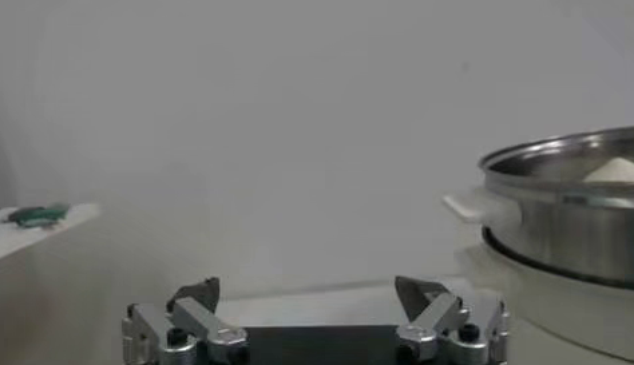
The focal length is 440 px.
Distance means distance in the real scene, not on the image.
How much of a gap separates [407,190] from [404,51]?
0.210 m

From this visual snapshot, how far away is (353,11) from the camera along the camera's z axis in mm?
657

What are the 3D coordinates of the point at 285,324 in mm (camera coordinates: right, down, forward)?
(-46, 203, 629)

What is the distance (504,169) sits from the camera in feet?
1.535

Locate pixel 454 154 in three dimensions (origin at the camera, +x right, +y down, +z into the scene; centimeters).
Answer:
(20.7, -4.3, 68.4)

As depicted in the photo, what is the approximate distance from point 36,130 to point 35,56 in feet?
0.408

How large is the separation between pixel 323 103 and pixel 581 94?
371 millimetres

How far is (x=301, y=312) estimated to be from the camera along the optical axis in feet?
2.177

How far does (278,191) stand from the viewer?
0.715 metres

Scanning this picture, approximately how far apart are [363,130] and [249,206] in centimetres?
22.2

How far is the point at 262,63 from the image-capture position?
0.680m

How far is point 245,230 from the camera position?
73.2cm

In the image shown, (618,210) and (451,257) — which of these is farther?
(451,257)

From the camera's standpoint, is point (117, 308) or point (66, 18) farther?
point (117, 308)

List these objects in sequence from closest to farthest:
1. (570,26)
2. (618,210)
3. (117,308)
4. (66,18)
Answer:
(618,210)
(570,26)
(66,18)
(117,308)

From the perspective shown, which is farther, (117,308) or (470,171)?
(117,308)

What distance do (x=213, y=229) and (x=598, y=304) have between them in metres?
0.559

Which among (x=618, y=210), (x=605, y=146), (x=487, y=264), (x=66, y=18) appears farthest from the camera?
(x=66, y=18)

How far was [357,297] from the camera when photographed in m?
0.688

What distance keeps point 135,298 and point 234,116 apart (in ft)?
1.238

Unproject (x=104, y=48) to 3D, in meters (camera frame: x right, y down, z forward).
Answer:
(-0.349, -0.219, 0.696)

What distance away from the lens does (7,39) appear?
27.80 inches

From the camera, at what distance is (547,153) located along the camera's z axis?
499mm
